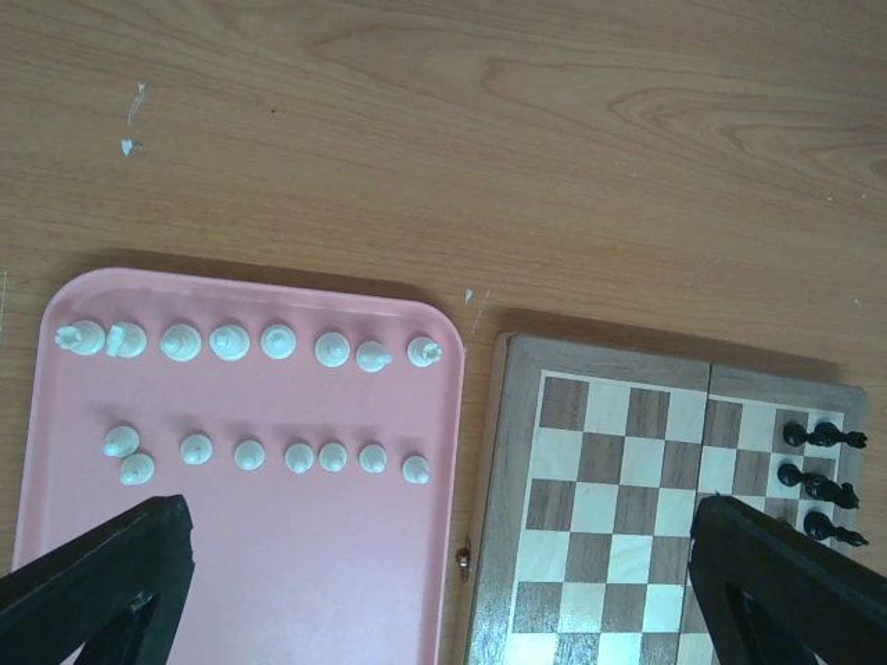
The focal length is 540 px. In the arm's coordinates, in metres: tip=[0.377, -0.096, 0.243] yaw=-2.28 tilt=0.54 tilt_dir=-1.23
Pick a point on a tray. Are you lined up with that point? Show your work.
Tray: pixel (322, 564)
Where the gripper would land: (330, 408)
Error right in the image ≈ -0.005 m
Error up in the image ≈ -0.090 m
Image right, in the arm's axes = (cos(yaw), sin(yaw)) = (cos(-2.28), sin(-2.28)) = (-0.651, -0.759)
Image up, in the arm's axes = (-sin(yaw), cos(yaw)) = (0.759, -0.651)
Move = error right × image right + error up × image up = -0.005 × (-0.651, -0.759) + (-0.090) × (0.759, -0.651) = (-0.065, 0.062) m
New position = tip + move = (0.377, -0.096) + (-0.065, 0.062) = (0.312, -0.034) m
Length of the move = √((-0.065)² + 0.062²) = 0.090 m
Lined up (within 0.02 m)? 0.090 ≥ 0.02, so no
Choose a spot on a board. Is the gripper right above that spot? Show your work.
Board: pixel (607, 442)
Where the gripper would land: (330, 408)
Error right in the image ≈ 0.167 m
Error up in the image ≈ -0.024 m
Image right, in the arm's axes = (cos(yaw), sin(yaw)) = (cos(-2.28), sin(-2.28)) = (-0.651, -0.759)
Image up, in the arm's axes = (-sin(yaw), cos(yaw)) = (0.759, -0.651)
Move = error right × image right + error up × image up = 0.167 × (-0.651, -0.759) + (-0.024) × (0.759, -0.651) = (-0.127, -0.111) m
New position = tip + move = (0.377, -0.096) + (-0.127, -0.111) = (0.250, -0.207) m
Length of the move = √((-0.127)² + (-0.111)²) = 0.169 m
Lined up (within 0.02 m)? 0.169 ≥ 0.02, so no
